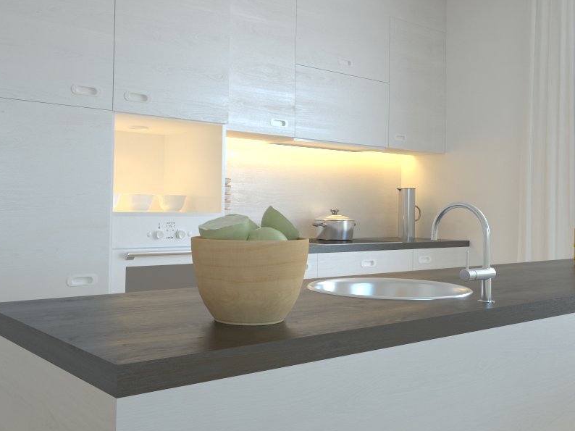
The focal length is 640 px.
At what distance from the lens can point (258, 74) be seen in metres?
3.43

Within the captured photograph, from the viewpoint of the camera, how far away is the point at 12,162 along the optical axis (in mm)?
2416

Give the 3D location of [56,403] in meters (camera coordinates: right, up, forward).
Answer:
(-0.33, -0.27, 0.93)

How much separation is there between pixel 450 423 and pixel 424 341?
179mm

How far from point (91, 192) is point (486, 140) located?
2721mm

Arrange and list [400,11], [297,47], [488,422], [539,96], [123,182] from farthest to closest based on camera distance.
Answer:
[400,11] → [539,96] → [297,47] → [123,182] → [488,422]

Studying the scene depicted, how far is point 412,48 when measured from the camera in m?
4.27

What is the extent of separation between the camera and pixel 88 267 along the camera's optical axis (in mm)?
2625

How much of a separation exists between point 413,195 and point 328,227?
0.83 m

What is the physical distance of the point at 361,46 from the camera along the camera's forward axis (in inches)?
156

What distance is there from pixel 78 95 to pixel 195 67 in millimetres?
596

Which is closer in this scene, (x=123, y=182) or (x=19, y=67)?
(x=19, y=67)

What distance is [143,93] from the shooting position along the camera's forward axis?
9.08 feet

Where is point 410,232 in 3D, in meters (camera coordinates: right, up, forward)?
(0.86, -0.11, 4.51)

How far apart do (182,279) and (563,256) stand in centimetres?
226

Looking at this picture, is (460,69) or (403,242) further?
(460,69)

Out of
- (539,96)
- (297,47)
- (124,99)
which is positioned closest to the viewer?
(124,99)

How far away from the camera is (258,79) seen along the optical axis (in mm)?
3437

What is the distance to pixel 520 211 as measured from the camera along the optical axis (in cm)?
402

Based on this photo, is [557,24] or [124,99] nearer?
[124,99]

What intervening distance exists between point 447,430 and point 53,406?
703 mm

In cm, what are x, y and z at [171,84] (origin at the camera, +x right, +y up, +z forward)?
(-52, 59, 286)

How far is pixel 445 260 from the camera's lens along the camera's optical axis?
4203 mm
